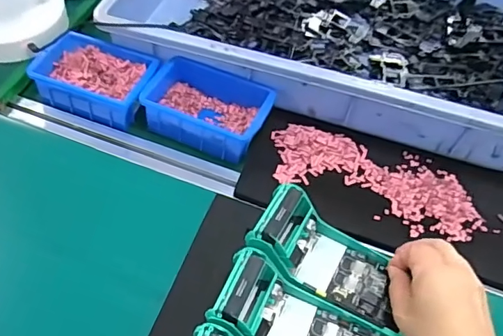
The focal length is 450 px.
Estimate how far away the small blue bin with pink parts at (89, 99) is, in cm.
59.3
